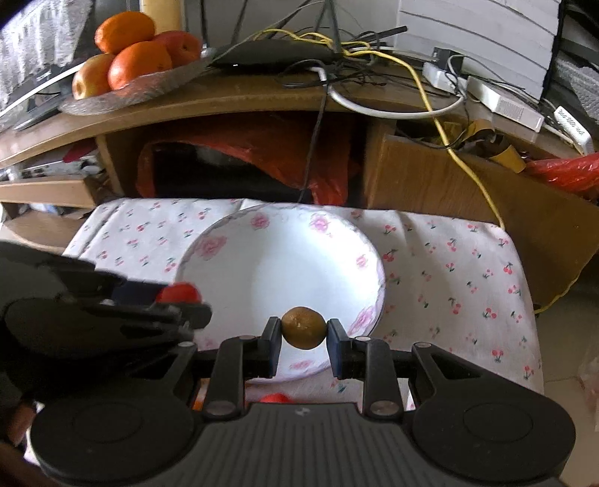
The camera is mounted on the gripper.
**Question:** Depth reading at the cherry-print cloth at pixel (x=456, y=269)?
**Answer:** 26.2 cm

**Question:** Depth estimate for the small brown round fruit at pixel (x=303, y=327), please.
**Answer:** 12.6 cm

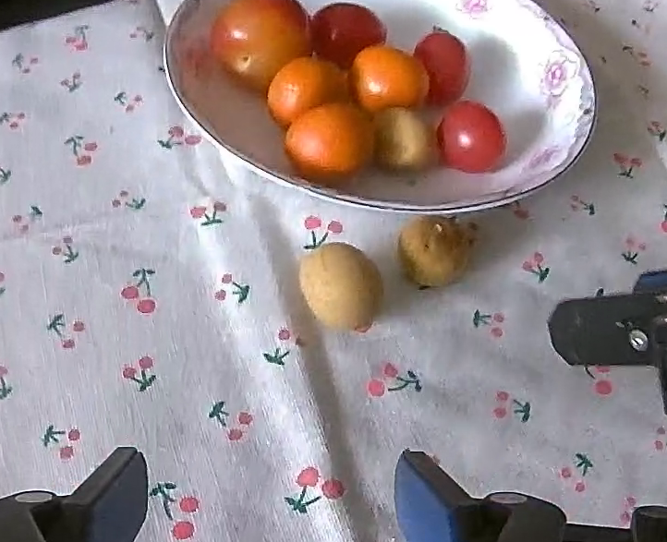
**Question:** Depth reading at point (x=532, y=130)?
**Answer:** 27.9 cm

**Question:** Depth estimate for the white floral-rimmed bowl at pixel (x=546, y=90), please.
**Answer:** 28.9 cm

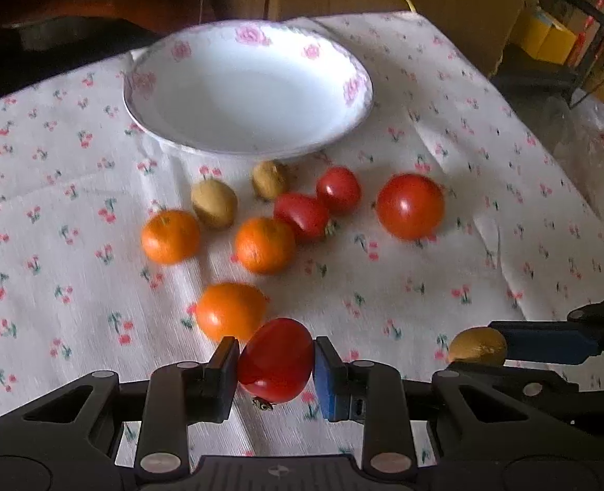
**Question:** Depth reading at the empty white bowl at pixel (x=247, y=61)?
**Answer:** 30.5 cm

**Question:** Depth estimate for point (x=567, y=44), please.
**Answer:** 79.4 cm

